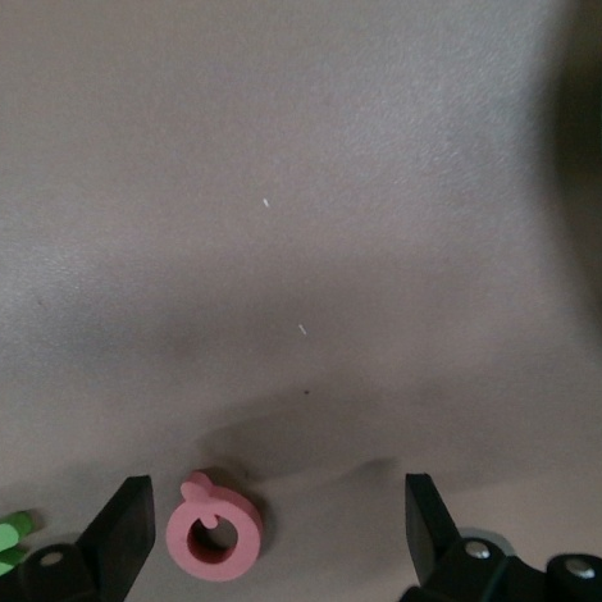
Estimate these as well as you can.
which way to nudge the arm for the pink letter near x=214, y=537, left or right left
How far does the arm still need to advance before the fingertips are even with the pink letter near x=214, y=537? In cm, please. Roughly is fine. approx. 1 cm
